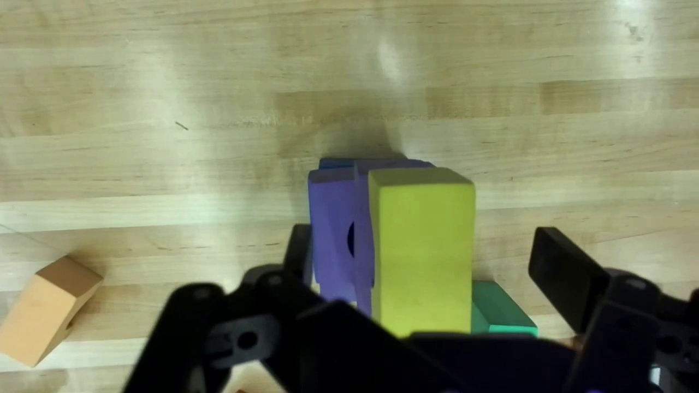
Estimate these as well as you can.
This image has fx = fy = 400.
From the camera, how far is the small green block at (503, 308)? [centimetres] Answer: Around 31.0 cm.
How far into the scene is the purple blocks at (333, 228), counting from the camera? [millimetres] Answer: Around 224 mm.
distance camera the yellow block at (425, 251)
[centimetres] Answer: Around 16.0 cm.
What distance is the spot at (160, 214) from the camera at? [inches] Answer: Around 13.2 in.
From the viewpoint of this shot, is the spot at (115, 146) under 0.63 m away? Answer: Yes.
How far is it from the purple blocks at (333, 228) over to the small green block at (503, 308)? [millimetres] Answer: Around 169 mm.
